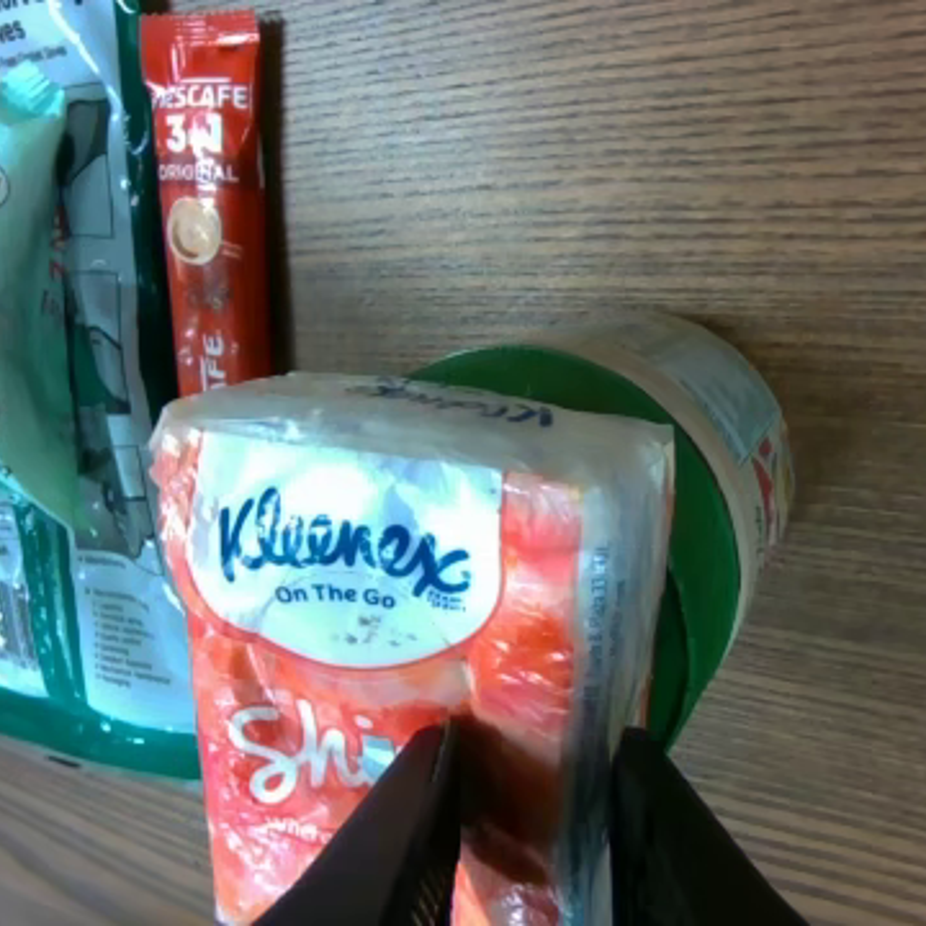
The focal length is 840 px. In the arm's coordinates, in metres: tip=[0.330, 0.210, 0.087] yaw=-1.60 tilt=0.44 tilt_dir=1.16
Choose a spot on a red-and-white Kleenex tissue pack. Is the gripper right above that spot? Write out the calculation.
Red-and-white Kleenex tissue pack: pixel (394, 580)
Where the gripper would land: (532, 767)
Error right in the picture ≈ -0.010 m
Error up in the picture ≈ 0.025 m
Picture right, in the arm's axes = (cos(yaw), sin(yaw)) = (cos(-1.60), sin(-1.60)) = (-0.029, -1.000)
Picture up, in the arm's axes = (-sin(yaw), cos(yaw)) = (1.000, -0.029)
Move = error right · picture right + error up · picture up = -0.010 · (-0.029, -1.000) + 0.025 · (1.000, -0.029) = (0.025, 0.009) m
Goal = tip + move = (0.330, 0.210) + (0.025, 0.009) = (0.355, 0.219) m
Length of the move = √(0.025² + 0.009²) = 0.027 m
Lined up (within 0.02 m)? 0.027 ≥ 0.02, so no
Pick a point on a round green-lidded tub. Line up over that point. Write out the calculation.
Round green-lidded tub: pixel (721, 477)
Where the gripper would land: (532, 767)
Error right in the picture ≈ 0.012 m
Error up in the picture ≈ 0.025 m
Picture right, in the arm's axes = (cos(yaw), sin(yaw)) = (cos(-1.60), sin(-1.60)) = (-0.029, -1.000)
Picture up, in the arm's axes = (-sin(yaw), cos(yaw)) = (1.000, -0.029)
Move = error right · picture right + error up · picture up = 0.012 · (-0.029, -1.000) + 0.025 · (1.000, -0.029) = (0.025, -0.013) m
Goal = tip + move = (0.330, 0.210) + (0.025, -0.013) = (0.355, 0.197) m
Length of the move = √(0.025² + (-0.013)²) = 0.028 m
Lined up to begin with (within 0.02 m)? 0.028 ≥ 0.02, so no
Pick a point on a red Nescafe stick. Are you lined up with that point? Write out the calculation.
Red Nescafe stick: pixel (209, 219)
Where the gripper would land: (532, 767)
Error right in the picture ≈ -0.127 m
Error up in the picture ≈ 0.061 m
Picture right, in the arm's axes = (cos(yaw), sin(yaw)) = (cos(-1.60), sin(-1.60)) = (-0.029, -1.000)
Picture up, in the arm's axes = (-sin(yaw), cos(yaw)) = (1.000, -0.029)
Move = error right · picture right + error up · picture up = -0.127 · (-0.029, -1.000) + 0.061 · (1.000, -0.029) = (0.065, 0.125) m
Goal = tip + move = (0.330, 0.210) + (0.065, 0.125) = (0.395, 0.335) m
Length of the move = √(0.065² + 0.125²) = 0.141 m
Lined up (within 0.02 m)? 0.141 ≥ 0.02, so no
